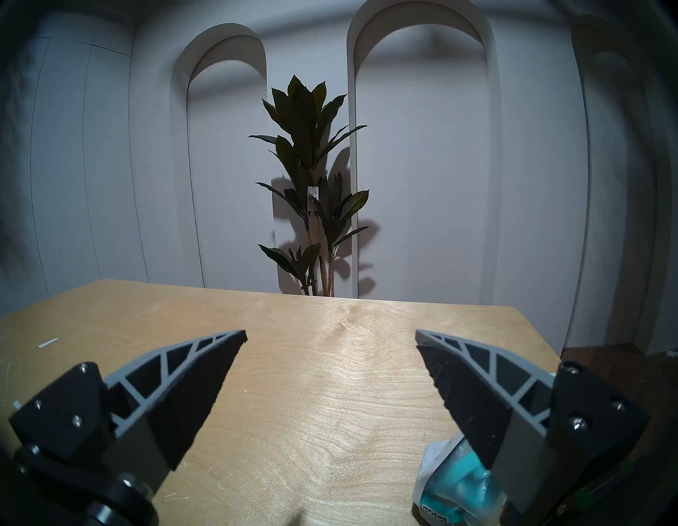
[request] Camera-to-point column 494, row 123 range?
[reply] 1.27 m
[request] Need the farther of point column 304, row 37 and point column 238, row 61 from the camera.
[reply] point column 238, row 61
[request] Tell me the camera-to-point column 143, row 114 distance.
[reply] 1.65 m
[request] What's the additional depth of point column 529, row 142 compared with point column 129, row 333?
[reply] 0.72 m
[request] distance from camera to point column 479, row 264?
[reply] 1.52 m
